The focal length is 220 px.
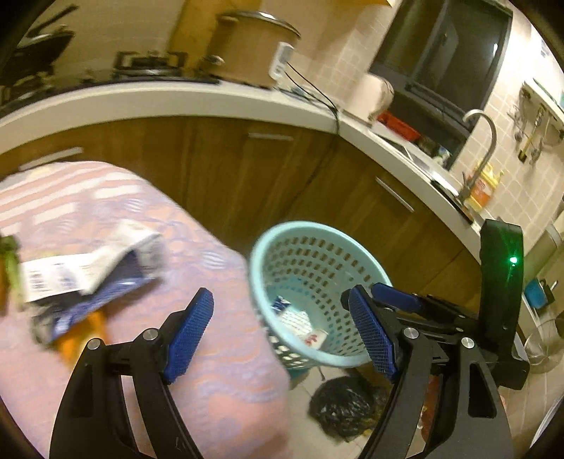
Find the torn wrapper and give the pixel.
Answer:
(85, 272)

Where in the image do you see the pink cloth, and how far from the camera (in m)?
[219, 353], 0.153 m

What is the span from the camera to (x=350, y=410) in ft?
1.91

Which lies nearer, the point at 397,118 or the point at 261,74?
the point at 261,74

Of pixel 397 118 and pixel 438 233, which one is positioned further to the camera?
pixel 397 118

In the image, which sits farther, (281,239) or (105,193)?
(281,239)

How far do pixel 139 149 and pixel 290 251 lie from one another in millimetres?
357

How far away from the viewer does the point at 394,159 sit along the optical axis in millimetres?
499

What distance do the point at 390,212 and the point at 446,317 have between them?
1.524ft

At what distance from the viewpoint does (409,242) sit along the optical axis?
528 millimetres

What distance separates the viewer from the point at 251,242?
31.81 inches

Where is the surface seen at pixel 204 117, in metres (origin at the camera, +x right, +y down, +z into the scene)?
(-0.149, -0.225, 0.357)

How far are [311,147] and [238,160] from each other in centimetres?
24.1

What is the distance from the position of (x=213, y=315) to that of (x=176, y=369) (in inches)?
4.60

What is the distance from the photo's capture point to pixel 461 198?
64.6cm

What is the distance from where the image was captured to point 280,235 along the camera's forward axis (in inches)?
14.42

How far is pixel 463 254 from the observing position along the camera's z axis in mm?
408

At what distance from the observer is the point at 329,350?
414 mm

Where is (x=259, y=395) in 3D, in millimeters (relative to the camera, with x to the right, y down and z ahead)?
(-18, 132, 140)
